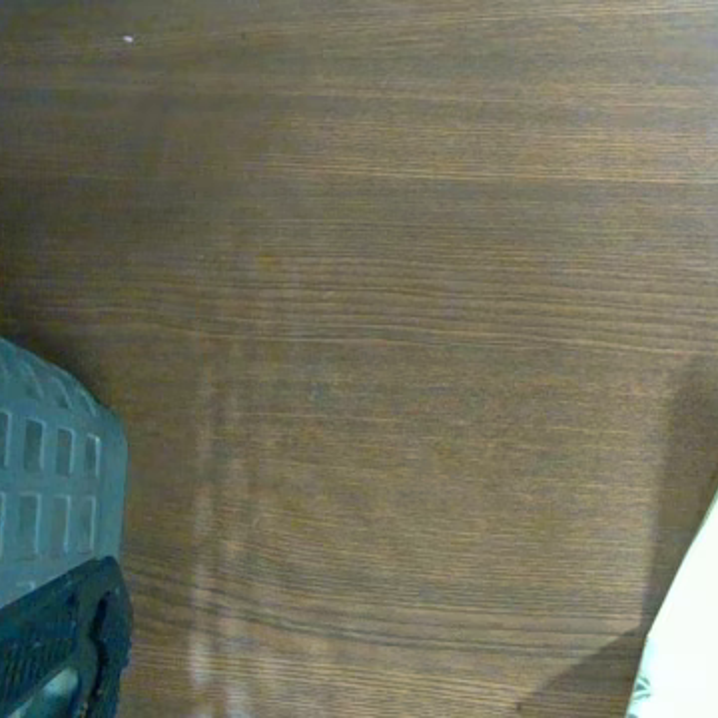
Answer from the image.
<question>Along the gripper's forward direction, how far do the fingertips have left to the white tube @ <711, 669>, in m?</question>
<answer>Approximately 0.135 m.</answer>
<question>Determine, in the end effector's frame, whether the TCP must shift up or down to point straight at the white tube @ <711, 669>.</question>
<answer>You'd move down.</answer>
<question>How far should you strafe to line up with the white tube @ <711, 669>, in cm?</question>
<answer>It's 12.0 cm right.</answer>
